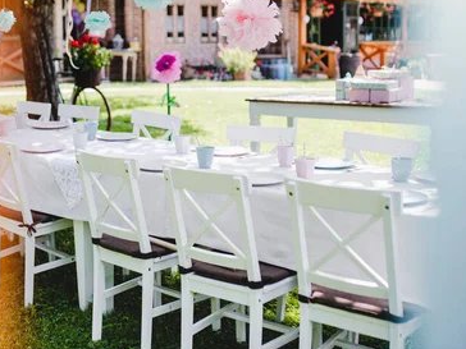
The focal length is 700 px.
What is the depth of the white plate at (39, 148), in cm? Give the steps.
Opposite edges: (19, 148), (64, 148)
Real span ≈ 29.3 cm
Span in pixels = 64 - 19 = 45 px
Distance = focal length * real span / span in pixels = 700 * 29.3 / 45 = 455.8 cm
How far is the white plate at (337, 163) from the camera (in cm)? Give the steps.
Opposite edges: (315, 164), (354, 164)
Real span ≈ 21.3 cm
Span in pixels = 354 - 315 = 39 px
Distance = focal length * real span / span in pixels = 700 * 21.3 / 39 = 382.3 cm
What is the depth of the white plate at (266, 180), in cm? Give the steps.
Opposite edges: (248, 180), (284, 180)
Real span ≈ 17.4 cm
Span in pixels = 284 - 248 = 36 px
Distance = focal length * real span / span in pixels = 700 * 17.4 / 36 = 338.3 cm
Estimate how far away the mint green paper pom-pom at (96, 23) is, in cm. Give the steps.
Opposite edges: (84, 21), (111, 21)
Real span ≈ 19.0 cm
Span in pixels = 111 - 84 = 27 px
Distance = focal length * real span / span in pixels = 700 * 19.0 / 27 = 492.6 cm
